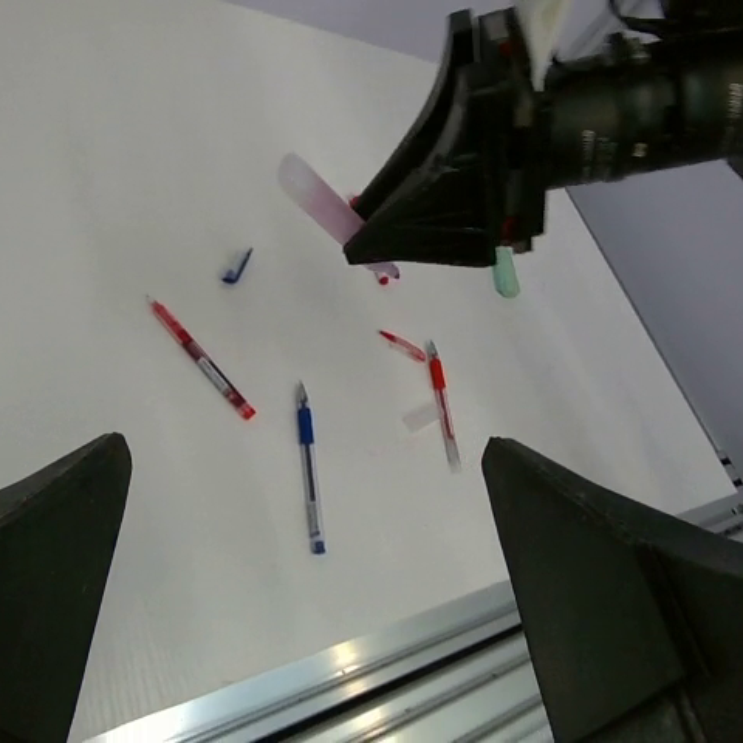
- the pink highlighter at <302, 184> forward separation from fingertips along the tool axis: 18.6 cm.
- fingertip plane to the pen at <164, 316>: 25.0 cm.
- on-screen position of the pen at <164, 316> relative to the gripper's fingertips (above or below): Above.
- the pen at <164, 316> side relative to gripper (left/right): Left.
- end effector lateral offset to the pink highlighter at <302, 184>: 0.8 cm left.
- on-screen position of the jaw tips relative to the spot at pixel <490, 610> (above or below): Above.
